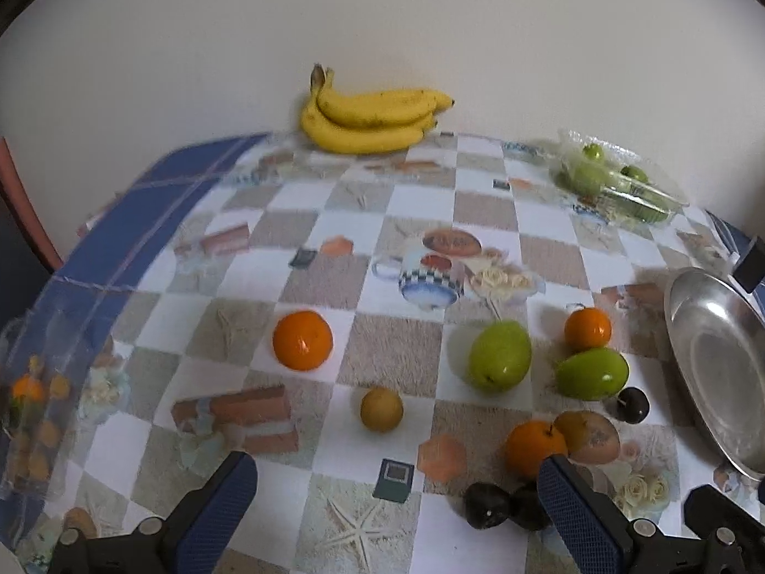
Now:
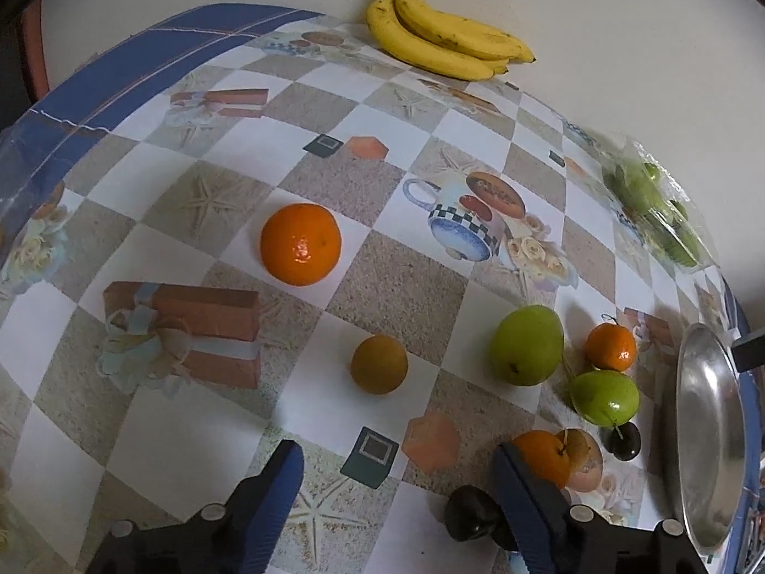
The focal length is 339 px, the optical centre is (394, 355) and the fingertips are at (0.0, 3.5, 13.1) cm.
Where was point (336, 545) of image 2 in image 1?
[382, 554]
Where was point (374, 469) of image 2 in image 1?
[398, 488]
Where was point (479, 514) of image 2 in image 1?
[486, 502]
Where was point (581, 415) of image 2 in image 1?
[577, 398]
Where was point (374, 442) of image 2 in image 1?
[394, 468]
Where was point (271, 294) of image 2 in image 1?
[294, 383]
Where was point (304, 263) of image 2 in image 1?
[307, 354]
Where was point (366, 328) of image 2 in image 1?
[369, 387]
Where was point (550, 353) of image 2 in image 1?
[516, 356]
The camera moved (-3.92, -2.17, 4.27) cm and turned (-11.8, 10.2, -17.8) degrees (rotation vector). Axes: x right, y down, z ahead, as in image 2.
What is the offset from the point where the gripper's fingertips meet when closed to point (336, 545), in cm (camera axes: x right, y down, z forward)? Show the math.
Same point in image 1: (382, 554)
Lens distortion: noticeable, but triangulation still works here
Without the rotation = (382, 554) rotated by (11.8, -10.2, 17.8) degrees = (278, 454)
Disparity in y = 454 − 545 = -91 px
Pixels from centre = 454 − 355 = 99 px
Depth = (focal length × move down − pixels from centre × move ahead) / disparity = (339 × (-2.17) − 99 × 4.27) / (-91) = (-735.63 − 422.73) / (-91) = -1158.36 / (-91) = 12.7 cm
Right of the camera ≈ -2.5 cm
Down from the camera ≈ 8.1 cm
From the fingertips = (right, down, depth) − fingertips = (-2.5, 8.1, 12.7) − (0.0, 3.5, 13.1) = (-2.5, 4.6, -0.4) cm
Between the fingers? no
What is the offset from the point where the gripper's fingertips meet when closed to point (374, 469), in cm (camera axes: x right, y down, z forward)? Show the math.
Same point in image 1: (398, 488)
Lens distortion: too large to triangulate
Estimated depth ≈ 14.9 cm
Right of the camera ≈ -0.9 cm
Down from the camera ≈ 5.2 cm
From the fingertips = (right, down, depth) − fingertips = (-0.9, 5.2, 14.9) − (0.0, 3.5, 13.1) = (-0.9, 1.7, 1.8) cm
Between the fingers? no
